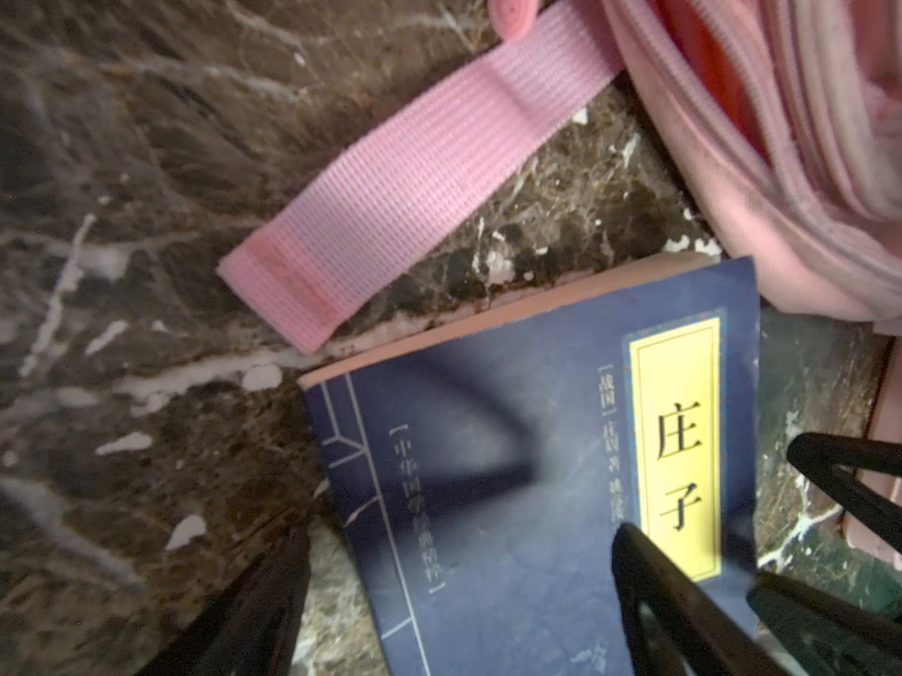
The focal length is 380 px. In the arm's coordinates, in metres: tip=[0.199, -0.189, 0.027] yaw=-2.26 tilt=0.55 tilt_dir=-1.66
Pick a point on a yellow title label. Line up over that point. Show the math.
Yellow title label: pixel (678, 464)
Going straight down, the gripper lands at: (439, 526)
Error right in the picture ≈ 0.078 m
Error up in the picture ≈ 0.005 m
Picture right, in the arm's axes = (cos(yaw), sin(yaw)) = (cos(-2.26), sin(-2.26)) = (-0.636, -0.772)
Picture up, in the arm's axes = (-sin(yaw), cos(yaw)) = (0.772, -0.636)
Move = error right · picture right + error up · picture up = 0.078 · (-0.636, -0.772) + 0.005 · (0.772, -0.636) = (-0.046, -0.063) m
Target = tip + move = (0.199, -0.189) + (-0.046, -0.063) = (0.153, -0.252) m
Length of the move = √((-0.046)² + (-0.063)²) = 0.078 m
Lined up already (within 0.02 m)? 0.078 ≥ 0.02, so no
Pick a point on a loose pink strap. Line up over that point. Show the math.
Loose pink strap: pixel (412, 194)
Going straight down, the gripper lands at: (439, 526)
Error right in the picture ≈ -0.008 m
Error up in the picture ≈ 0.079 m
Picture right, in the arm's axes = (cos(yaw), sin(yaw)) = (cos(-2.26), sin(-2.26)) = (-0.636, -0.772)
Picture up, in the arm's axes = (-sin(yaw), cos(yaw)) = (0.772, -0.636)
Move = error right · picture right + error up · picture up = -0.008 · (-0.636, -0.772) + 0.079 · (0.772, -0.636) = (0.066, -0.044) m
Target = tip + move = (0.199, -0.189) + (0.066, -0.044) = (0.265, -0.233) m
Length of the move = √(0.066² + (-0.044)²) = 0.079 m
Lined up already (within 0.02 m)? 0.079 ≥ 0.02, so no
